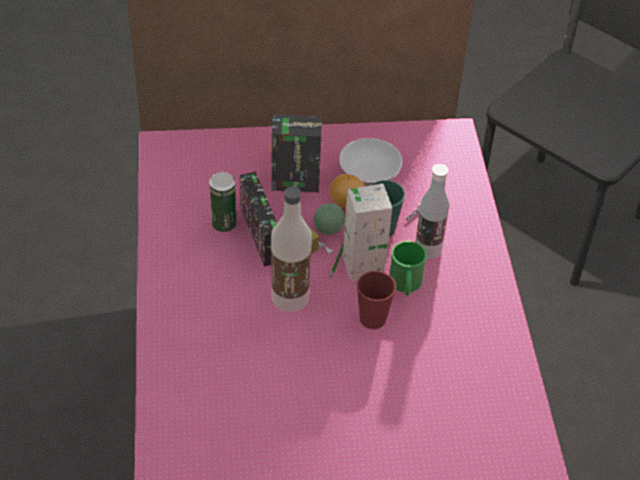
- In this image, is the box at 257,214 over 5 ft away from the camera? Answer yes or no.
- yes
- closer one? the spot at pixel 273,172 / the spot at pixel 235,120
Answer in a sentence.
- The spot at pixel 273,172 is closer to the camera.
- Find the depth of the bottle at 291,256. Answer in feet. Answer in a sentence.
- Its depth is about 7.3 ft.
- Which object lies further away from the lens, the spot at pixel 598,446 or the spot at pixel 494,367? Answer in a sentence.
- The more distant is the spot at pixel 598,446.
- camera to the spot at pixel 296,162 distance pls
Answer in feet. Tell me briefly.
- Somewhere near 8.2 ft.
- Is the spot at pixel 231,115 nearer to the camera than the spot at pixel 571,211, or the other way round? Answer in a sentence.
- The spot at pixel 231,115 is closer to the camera.
